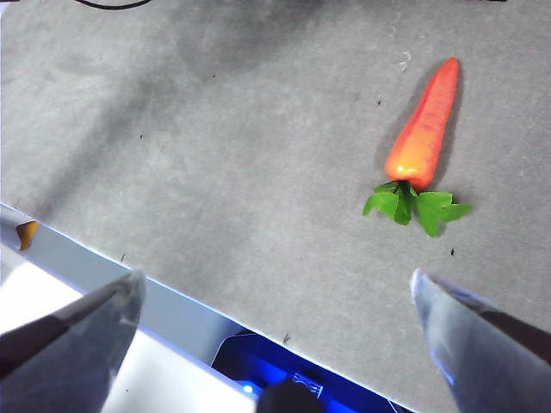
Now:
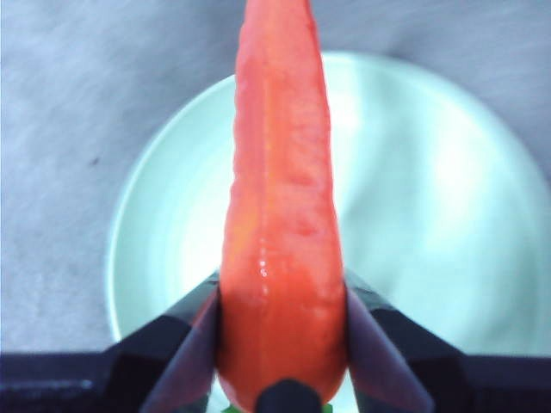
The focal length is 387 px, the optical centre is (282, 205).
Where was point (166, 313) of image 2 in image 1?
on the gripper
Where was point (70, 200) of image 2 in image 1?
[138, 152]
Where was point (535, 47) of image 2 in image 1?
[329, 36]
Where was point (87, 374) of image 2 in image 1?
on the gripper
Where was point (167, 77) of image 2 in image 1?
[177, 89]
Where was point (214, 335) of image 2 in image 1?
on the gripper
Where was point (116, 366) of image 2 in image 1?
on the gripper
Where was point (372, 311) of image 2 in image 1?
on the gripper
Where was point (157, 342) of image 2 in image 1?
on the gripper
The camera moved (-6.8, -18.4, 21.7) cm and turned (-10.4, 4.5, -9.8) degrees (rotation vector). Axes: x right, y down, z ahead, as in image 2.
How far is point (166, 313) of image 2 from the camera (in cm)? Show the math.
Match in image 1: it moves with the camera, so can't triangulate
Estimated depth: about 9.8 cm
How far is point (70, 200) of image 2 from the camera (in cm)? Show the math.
Match in image 1: (138, 152)
Lens distortion: small
Without the rotation = (138, 152) rotated by (10.4, -4.5, 9.8) degrees = (113, 46)
Shift in y = 46 - 200 = -154 px
Pixels from centre = 46 - 205 = -159 px
Depth = (focal length * move down - pixels from centre * move ahead) / shift = (387 * (-18.4) - (-159) * 21.7) / (-154) = (-7120.8 - (-3450.3)) / (-154) = -3670.5 / (-154) = 23.8 cm
